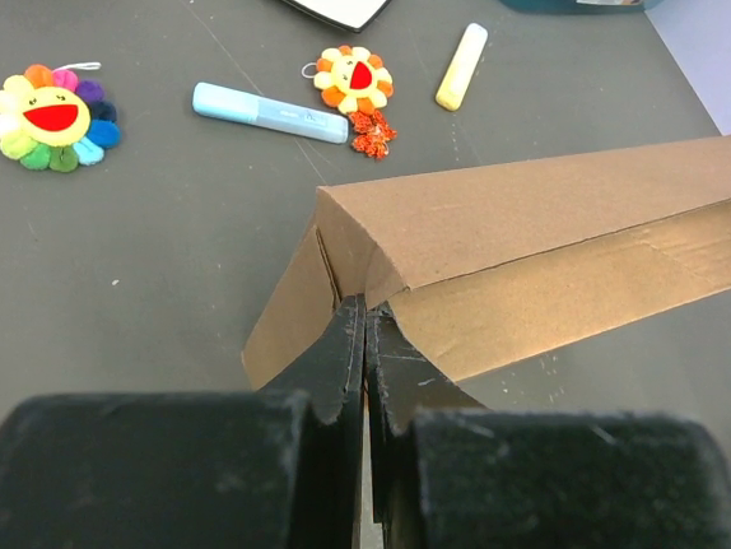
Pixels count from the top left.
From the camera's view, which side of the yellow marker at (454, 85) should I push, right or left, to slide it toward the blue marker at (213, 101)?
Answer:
right
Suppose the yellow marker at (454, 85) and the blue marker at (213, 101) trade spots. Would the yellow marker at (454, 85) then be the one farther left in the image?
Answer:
yes
